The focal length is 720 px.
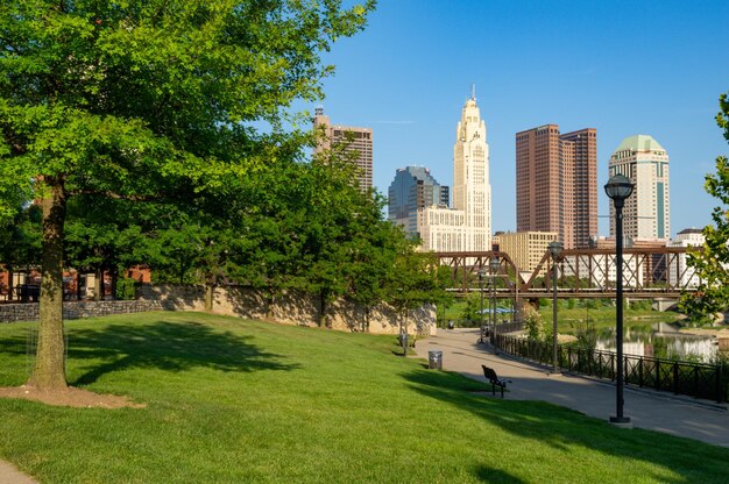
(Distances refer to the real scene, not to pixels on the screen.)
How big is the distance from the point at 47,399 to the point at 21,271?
129ft

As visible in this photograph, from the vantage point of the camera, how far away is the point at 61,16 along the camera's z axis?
12430 mm

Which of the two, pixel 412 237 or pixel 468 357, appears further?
pixel 412 237

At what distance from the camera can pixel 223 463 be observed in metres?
10.0

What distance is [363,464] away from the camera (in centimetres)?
1052

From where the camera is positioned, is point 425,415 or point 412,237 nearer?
point 425,415

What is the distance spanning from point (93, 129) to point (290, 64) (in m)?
5.96

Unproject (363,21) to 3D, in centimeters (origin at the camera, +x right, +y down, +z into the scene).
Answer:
(-1, -500, 1639)

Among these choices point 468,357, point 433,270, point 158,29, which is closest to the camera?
point 158,29

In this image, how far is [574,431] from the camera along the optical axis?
15.8 metres

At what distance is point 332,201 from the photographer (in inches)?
691

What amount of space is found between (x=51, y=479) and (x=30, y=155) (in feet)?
18.8

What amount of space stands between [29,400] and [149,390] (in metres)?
2.86

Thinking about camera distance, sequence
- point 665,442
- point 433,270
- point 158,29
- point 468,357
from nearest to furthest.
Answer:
point 158,29 < point 665,442 < point 468,357 < point 433,270

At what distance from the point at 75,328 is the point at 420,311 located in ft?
127

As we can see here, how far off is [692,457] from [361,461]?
272 inches

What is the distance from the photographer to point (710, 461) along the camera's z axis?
1337cm

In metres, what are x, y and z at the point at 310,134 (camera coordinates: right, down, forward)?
(-1.20, -2.39, 16.05)

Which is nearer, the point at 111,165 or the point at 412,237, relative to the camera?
the point at 111,165

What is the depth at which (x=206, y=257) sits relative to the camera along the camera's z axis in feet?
173

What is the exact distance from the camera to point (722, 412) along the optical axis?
844 inches

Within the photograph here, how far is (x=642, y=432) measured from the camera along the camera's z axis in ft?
56.0

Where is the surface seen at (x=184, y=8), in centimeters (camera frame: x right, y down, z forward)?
(-343, -445, 1378)
